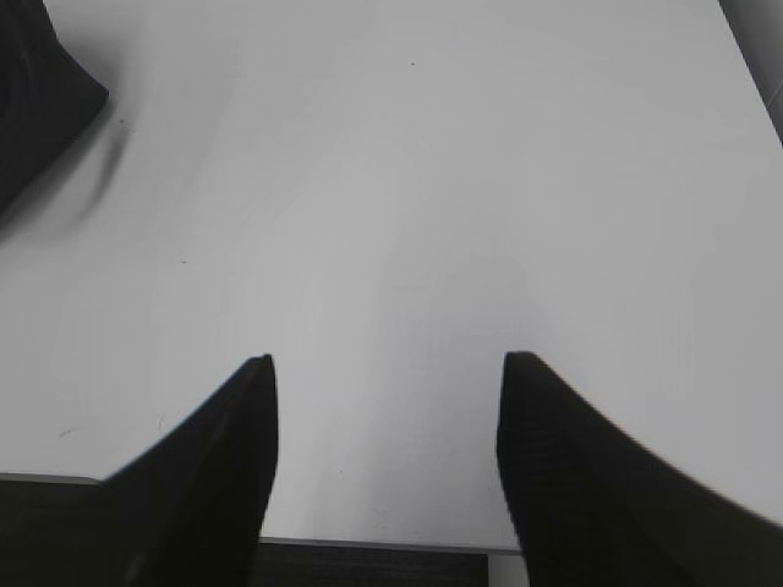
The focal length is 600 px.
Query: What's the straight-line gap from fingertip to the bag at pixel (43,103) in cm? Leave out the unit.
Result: 39.7
